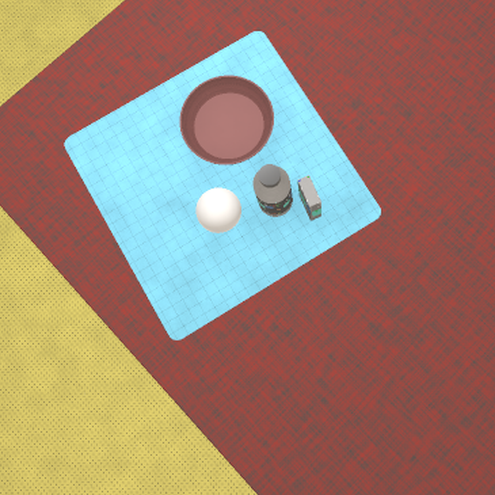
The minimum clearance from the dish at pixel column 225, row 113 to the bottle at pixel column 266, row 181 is 0.043 metres.
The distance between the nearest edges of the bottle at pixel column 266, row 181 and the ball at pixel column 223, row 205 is 0.026 metres.
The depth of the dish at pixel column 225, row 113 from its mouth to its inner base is 0.028 metres.
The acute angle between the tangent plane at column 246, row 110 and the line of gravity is 90 degrees.
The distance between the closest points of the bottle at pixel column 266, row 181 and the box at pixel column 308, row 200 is 0.010 metres.
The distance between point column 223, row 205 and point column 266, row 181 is 0.102 metres.
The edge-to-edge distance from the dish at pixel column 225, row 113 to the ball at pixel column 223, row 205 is 0.038 metres.
